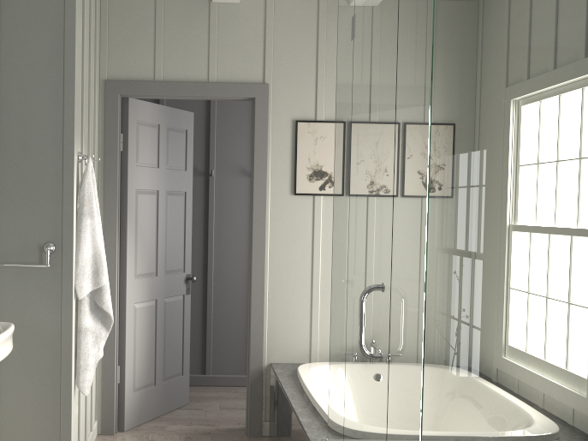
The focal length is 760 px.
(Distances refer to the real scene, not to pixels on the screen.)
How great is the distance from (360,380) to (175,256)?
9.43 ft

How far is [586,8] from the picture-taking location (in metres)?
1.92

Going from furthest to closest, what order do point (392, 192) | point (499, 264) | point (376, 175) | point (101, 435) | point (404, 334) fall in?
1. point (101, 435)
2. point (376, 175)
3. point (392, 192)
4. point (404, 334)
5. point (499, 264)

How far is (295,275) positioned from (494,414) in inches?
113

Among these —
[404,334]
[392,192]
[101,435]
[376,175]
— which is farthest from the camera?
[101,435]

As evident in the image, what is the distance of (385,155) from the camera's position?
2276mm

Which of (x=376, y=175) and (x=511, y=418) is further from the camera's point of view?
(x=376, y=175)

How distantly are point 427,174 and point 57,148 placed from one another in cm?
222

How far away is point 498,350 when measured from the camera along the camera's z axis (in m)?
1.90

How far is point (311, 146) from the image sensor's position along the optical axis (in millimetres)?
4731

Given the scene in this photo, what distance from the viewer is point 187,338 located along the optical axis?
5.36 meters

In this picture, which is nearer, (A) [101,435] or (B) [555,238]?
(B) [555,238]

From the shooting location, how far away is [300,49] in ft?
15.5

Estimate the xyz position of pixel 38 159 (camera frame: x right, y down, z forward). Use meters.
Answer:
(-1.22, -0.29, 3.53)

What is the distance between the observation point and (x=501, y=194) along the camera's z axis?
6.23 feet

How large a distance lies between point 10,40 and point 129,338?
2018mm

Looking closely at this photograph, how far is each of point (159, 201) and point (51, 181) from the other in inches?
57.6

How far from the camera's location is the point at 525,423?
1918mm

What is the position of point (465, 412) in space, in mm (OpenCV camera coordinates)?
(414, 468, 1897)

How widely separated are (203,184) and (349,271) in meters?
3.38

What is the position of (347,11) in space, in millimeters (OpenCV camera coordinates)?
(196, -773, 2862)

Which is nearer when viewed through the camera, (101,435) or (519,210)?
(519,210)

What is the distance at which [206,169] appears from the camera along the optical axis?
5.96 m
